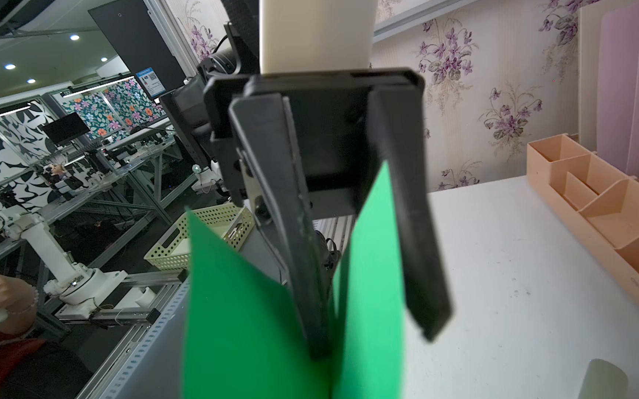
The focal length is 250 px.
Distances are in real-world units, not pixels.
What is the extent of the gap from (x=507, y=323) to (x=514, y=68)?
1.561 ft

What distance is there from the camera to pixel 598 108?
1.311ft

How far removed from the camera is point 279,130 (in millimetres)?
91

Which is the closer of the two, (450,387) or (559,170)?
(450,387)

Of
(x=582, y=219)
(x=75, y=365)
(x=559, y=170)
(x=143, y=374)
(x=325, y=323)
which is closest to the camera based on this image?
(x=325, y=323)

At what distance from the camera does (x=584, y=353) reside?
0.313m

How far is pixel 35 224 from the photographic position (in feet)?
2.407

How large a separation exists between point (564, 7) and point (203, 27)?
75.0 centimetres

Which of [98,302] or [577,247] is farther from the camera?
[98,302]

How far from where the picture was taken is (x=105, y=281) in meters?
0.815

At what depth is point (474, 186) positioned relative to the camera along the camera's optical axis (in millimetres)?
612

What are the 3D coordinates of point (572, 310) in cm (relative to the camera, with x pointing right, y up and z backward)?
(35.8, -14.6, -35.1)

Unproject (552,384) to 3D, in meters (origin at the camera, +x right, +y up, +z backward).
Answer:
(0.283, -0.210, -0.303)

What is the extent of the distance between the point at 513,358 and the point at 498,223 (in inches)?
9.94

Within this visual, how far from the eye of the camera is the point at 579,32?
0.409 m

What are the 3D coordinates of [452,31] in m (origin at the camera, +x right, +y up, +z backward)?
(0.275, 0.326, -0.501)

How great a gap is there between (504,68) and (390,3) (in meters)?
0.276

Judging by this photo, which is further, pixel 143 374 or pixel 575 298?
pixel 143 374

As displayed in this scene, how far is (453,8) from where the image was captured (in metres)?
0.452

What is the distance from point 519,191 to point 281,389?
26.39 inches

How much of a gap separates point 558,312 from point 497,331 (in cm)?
8.7

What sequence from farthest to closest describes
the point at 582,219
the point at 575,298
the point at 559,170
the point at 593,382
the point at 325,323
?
the point at 559,170, the point at 582,219, the point at 575,298, the point at 593,382, the point at 325,323

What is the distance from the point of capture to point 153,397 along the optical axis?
1.609ft
